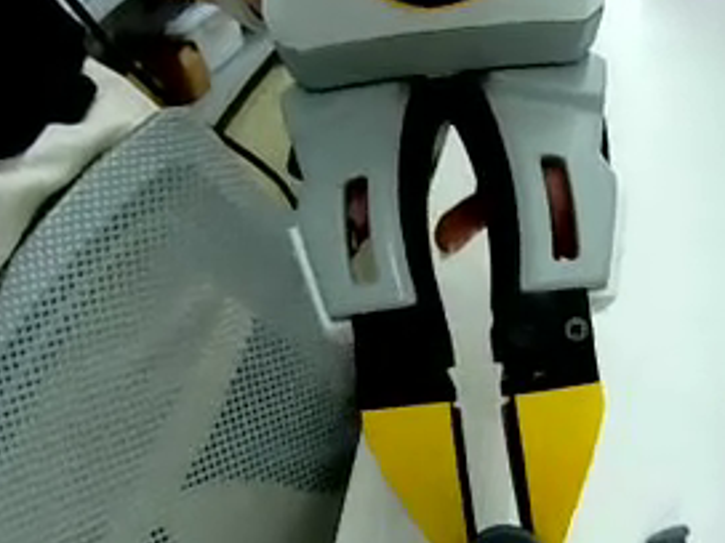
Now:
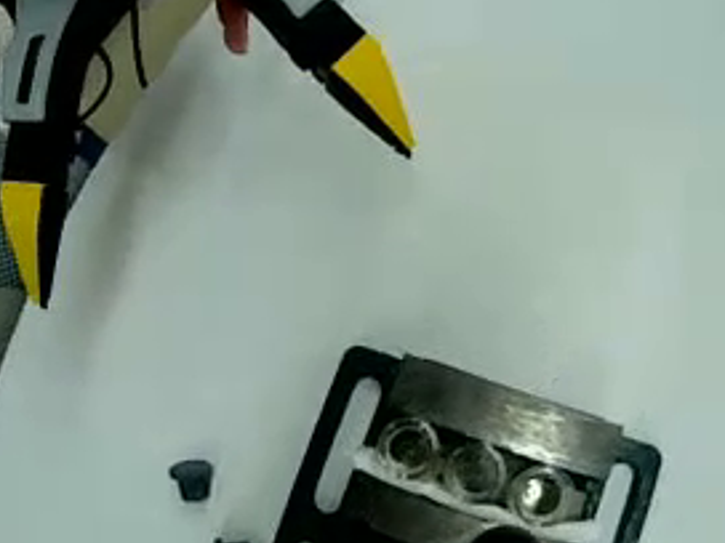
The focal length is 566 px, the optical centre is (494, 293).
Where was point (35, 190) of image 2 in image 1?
moved
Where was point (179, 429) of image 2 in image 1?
[629, 513]
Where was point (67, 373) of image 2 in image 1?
hidden
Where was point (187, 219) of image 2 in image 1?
hidden
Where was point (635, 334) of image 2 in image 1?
out of view
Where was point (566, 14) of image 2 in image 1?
out of view
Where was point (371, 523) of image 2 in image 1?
out of view
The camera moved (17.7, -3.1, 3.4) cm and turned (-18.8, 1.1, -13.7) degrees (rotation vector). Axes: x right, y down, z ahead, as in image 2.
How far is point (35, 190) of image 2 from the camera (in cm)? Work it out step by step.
Match in image 1: it moved, so can't triangulate
Depth by eye ~ 15.3 cm
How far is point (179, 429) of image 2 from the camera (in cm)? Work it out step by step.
Match in image 1: (629, 513)
Lens distortion: too large to triangulate
Depth by eye ~ 21.5 cm
